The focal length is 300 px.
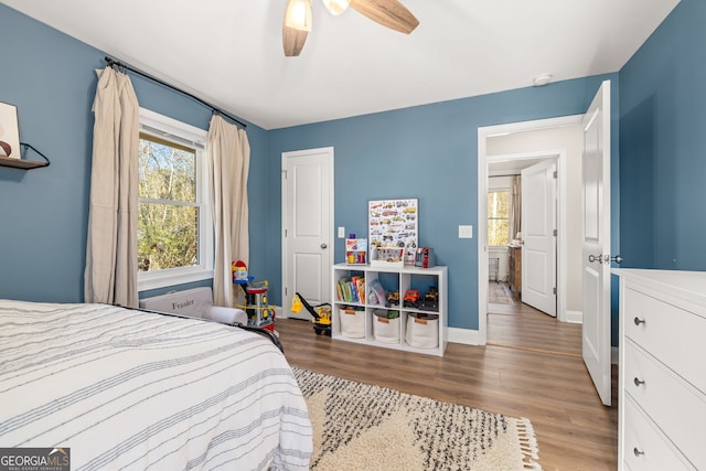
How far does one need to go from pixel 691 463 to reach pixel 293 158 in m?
3.86

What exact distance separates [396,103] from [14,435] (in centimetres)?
336

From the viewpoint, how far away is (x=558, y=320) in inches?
147

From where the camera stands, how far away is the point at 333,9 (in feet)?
4.73

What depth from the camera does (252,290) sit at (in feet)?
10.2

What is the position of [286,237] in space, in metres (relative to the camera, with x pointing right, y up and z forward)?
(-0.88, -0.03, 3.94)

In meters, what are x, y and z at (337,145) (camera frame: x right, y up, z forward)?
(-0.19, 1.10, 3.65)

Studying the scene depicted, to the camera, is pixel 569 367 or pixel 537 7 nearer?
pixel 537 7

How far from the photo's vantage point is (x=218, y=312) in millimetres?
2570

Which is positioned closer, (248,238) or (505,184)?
(248,238)

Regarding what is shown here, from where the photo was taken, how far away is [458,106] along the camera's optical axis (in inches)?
121

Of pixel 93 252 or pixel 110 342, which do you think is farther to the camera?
pixel 93 252

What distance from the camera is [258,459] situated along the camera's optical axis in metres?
1.06

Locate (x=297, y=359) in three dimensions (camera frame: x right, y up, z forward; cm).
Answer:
(-50, -111, 269)

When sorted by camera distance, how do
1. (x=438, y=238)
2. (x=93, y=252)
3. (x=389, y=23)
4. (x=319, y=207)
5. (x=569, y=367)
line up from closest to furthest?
1. (x=389, y=23)
2. (x=93, y=252)
3. (x=569, y=367)
4. (x=438, y=238)
5. (x=319, y=207)

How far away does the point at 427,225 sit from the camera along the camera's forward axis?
3.23 m

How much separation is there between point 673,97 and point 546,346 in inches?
87.1

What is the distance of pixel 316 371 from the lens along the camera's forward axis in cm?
244

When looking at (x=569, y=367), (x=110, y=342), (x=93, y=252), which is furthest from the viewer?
(x=569, y=367)

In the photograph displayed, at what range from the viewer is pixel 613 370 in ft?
8.06

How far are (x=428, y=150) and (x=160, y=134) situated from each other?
259 cm

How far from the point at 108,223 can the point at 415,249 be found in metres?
2.68

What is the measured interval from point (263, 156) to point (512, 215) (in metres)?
5.13
